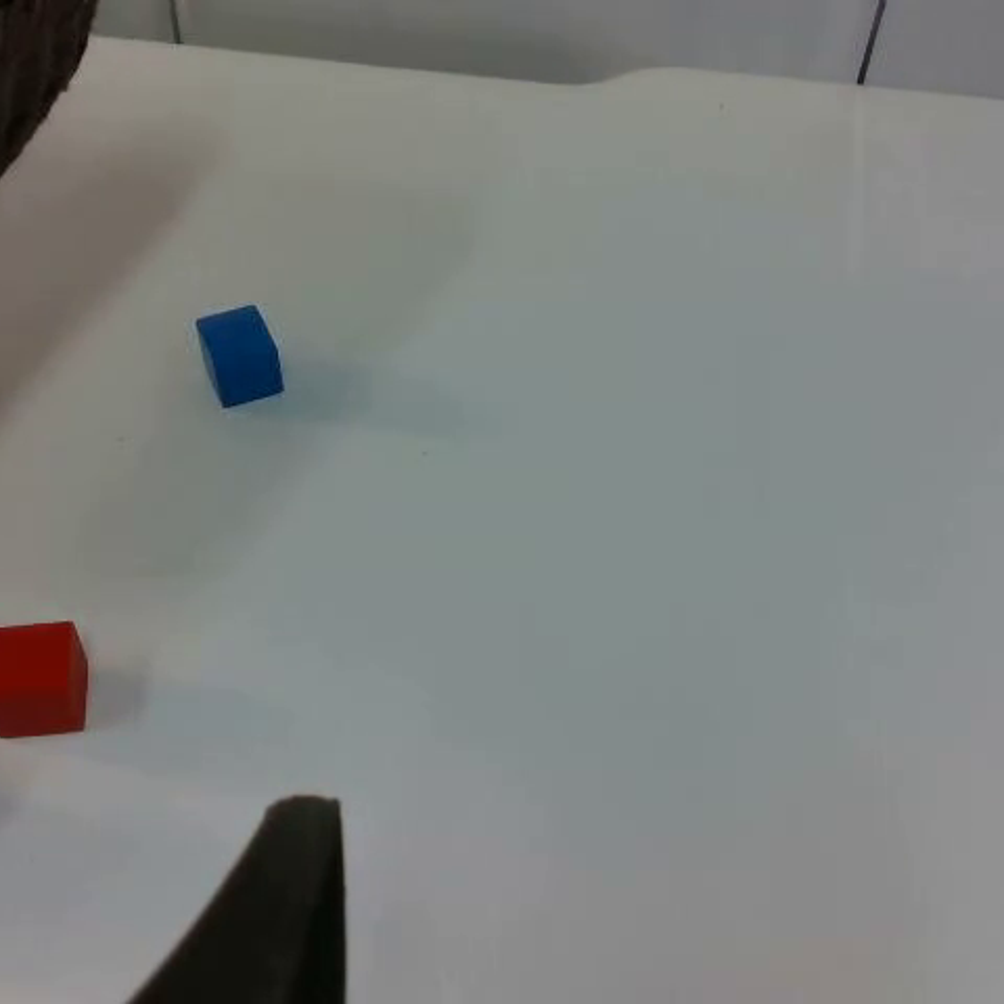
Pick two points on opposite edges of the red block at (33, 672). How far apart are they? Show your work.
True size ~ 3.8 cm
Endpoints: (30, 626), (38, 735)
Size in the image = sqrt((38 - 30)**2 + (735 - 626)**2) = 109 px
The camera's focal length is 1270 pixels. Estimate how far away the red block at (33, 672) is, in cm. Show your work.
Depth = focal length * true size / size in the image = 1270 * 3.8 / 109 = 44.3 cm
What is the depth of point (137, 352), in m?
0.577
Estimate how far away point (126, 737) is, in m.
0.446
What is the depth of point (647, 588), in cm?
48.3
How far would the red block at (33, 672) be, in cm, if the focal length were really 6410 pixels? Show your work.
Depth = focal length * true size / size in the image = 6410 * 3.8 / 109 = 223.5 cm
